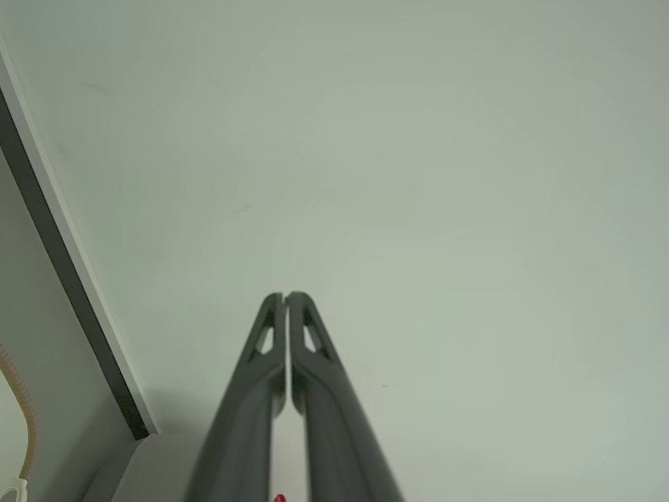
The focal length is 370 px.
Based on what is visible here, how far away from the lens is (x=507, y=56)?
53.5 cm

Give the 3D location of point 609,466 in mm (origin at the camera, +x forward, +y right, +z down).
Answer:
(888, 626, 491)

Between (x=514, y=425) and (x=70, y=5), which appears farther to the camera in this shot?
(x=514, y=425)

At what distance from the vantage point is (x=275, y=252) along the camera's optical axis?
63.3cm

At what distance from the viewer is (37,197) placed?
55.9 centimetres

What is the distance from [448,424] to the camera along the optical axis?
81.9 centimetres

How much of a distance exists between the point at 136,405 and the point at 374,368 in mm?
527

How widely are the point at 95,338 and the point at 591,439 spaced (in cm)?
107.4

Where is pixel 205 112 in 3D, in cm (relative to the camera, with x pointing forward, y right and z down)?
(53.4, -18.8, -20.4)

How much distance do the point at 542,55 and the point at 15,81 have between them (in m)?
0.737

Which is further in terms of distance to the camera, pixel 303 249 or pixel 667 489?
pixel 667 489

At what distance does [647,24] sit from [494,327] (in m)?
0.479

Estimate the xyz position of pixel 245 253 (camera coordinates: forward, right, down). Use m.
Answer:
(0.631, -0.154, 0.004)

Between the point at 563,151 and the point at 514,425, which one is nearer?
the point at 563,151

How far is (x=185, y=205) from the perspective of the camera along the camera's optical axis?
58.8 cm

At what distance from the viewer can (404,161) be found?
1.918ft

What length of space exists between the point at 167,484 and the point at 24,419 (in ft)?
1.046

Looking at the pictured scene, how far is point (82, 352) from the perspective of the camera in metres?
0.665

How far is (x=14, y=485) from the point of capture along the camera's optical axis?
33.7cm

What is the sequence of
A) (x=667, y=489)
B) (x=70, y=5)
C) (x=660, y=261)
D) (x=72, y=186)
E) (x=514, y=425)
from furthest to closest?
(x=667, y=489)
(x=514, y=425)
(x=660, y=261)
(x=72, y=186)
(x=70, y=5)

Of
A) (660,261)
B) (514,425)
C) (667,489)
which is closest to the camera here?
(660,261)

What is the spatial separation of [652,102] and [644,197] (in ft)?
0.455

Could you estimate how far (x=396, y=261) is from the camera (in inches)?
25.68
